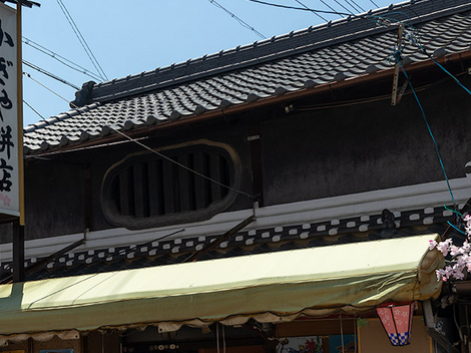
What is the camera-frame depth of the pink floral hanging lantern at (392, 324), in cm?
628.1
